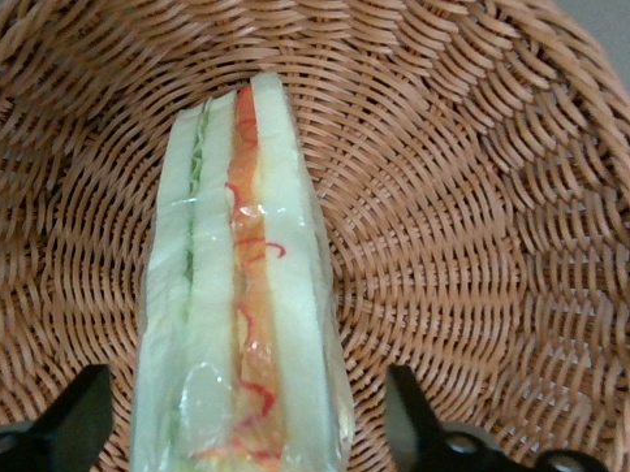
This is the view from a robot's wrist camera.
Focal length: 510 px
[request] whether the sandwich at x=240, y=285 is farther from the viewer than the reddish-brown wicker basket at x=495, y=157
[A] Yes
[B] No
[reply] B
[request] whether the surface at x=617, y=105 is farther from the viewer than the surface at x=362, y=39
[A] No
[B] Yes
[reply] A
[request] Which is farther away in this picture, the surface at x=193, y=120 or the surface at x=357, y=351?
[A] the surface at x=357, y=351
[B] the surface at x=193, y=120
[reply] A
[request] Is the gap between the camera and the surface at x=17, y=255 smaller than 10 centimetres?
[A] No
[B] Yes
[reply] A
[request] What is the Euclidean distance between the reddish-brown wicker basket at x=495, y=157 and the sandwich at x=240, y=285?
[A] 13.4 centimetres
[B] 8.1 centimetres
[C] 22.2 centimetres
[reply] A
